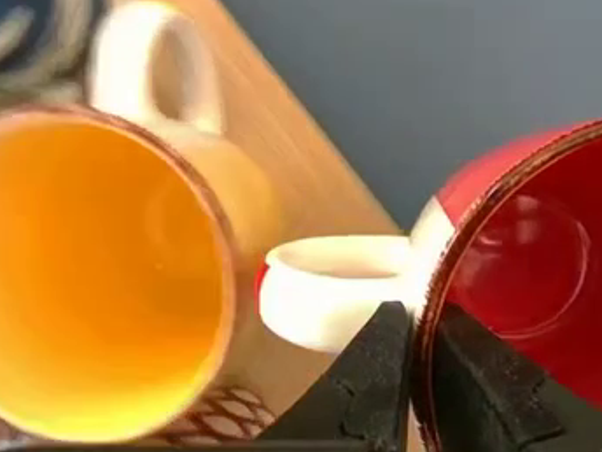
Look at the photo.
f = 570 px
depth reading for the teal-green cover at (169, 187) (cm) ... Not in this picture.
